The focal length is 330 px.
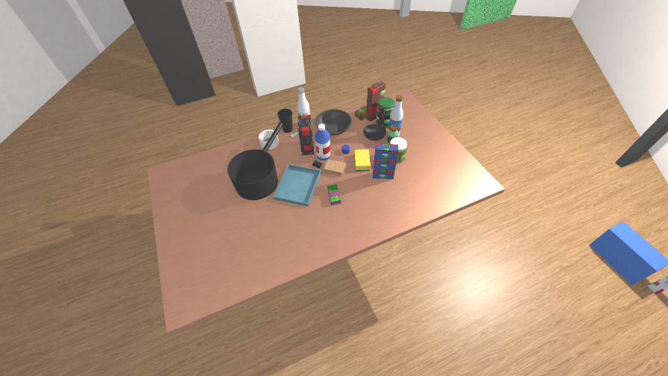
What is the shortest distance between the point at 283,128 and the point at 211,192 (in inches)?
18.85

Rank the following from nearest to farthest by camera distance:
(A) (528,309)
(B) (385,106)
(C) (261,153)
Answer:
(C) (261,153), (B) (385,106), (A) (528,309)

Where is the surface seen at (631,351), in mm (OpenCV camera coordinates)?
(1551, 854, 1699)

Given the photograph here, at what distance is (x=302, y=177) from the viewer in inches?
58.68

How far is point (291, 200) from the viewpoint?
1392 millimetres

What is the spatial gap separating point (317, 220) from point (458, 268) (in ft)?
3.663

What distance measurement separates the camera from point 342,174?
58.83 inches

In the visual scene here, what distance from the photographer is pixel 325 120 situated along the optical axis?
1710mm

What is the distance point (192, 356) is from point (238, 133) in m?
1.733

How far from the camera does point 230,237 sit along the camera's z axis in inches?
51.68

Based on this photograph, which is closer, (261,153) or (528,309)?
(261,153)

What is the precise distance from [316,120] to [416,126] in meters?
0.517

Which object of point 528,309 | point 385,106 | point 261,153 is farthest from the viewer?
point 528,309

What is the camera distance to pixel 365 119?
172.9cm

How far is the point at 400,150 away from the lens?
57.67 inches

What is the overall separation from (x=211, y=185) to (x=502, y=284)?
1725mm

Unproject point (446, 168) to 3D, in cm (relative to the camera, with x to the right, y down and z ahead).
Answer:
(52.2, -8.8, 150.4)

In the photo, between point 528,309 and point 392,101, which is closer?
point 392,101

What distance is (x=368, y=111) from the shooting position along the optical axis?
167.9 centimetres

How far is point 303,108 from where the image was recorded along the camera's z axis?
1581 mm

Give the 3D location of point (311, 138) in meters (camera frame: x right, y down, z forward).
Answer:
(-0.105, -0.228, 1.498)

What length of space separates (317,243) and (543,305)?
1452 millimetres

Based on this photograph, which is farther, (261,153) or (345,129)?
(345,129)
